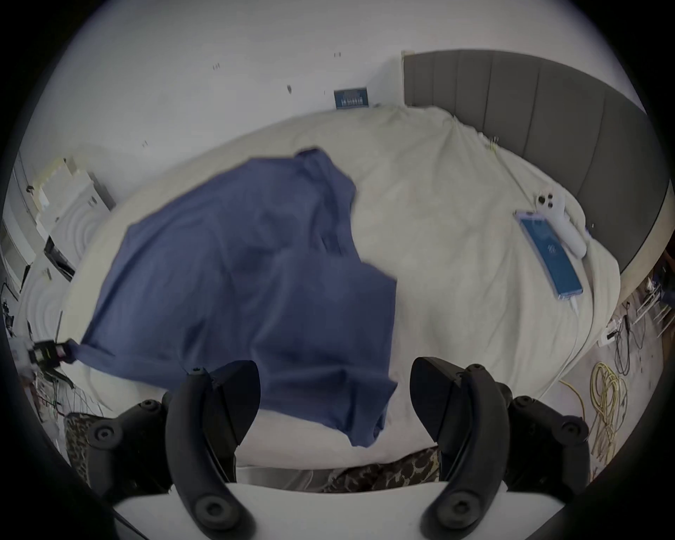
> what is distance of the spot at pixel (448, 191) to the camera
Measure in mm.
261
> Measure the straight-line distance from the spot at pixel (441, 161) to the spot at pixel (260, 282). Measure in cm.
36.9
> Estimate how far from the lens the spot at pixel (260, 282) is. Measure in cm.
21.0
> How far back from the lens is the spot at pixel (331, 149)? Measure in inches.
15.7
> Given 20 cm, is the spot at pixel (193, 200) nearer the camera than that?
no
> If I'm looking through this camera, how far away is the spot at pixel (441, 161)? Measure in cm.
30.9
